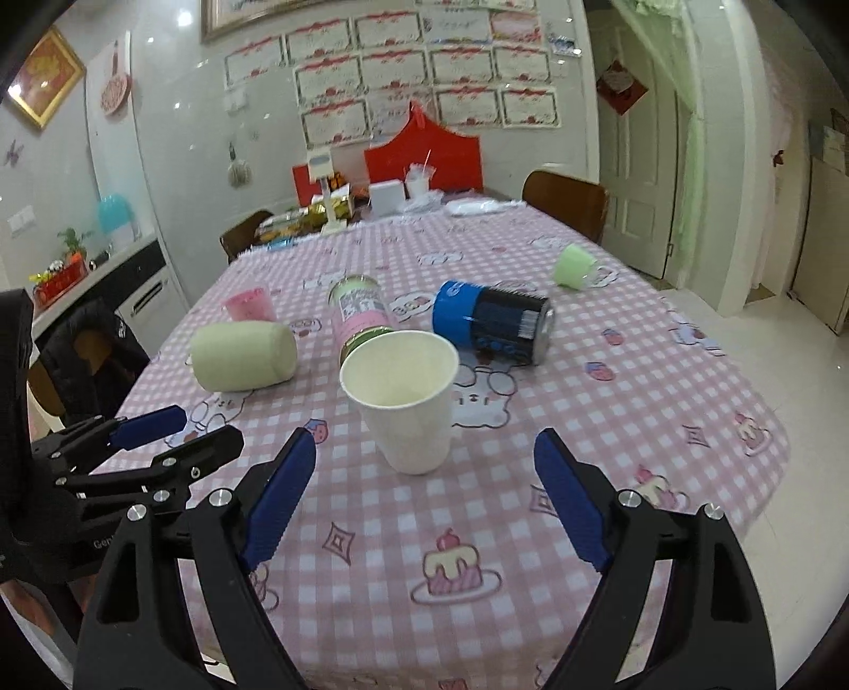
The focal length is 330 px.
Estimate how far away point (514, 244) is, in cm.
58.3
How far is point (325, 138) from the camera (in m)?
1.09
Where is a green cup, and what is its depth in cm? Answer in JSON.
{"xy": [576, 264], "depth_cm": 39.0}
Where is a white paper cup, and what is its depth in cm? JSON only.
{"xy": [399, 377], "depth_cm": 22.7}
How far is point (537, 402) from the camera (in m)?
0.27
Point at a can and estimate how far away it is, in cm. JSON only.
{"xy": [511, 324], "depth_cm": 28.5}
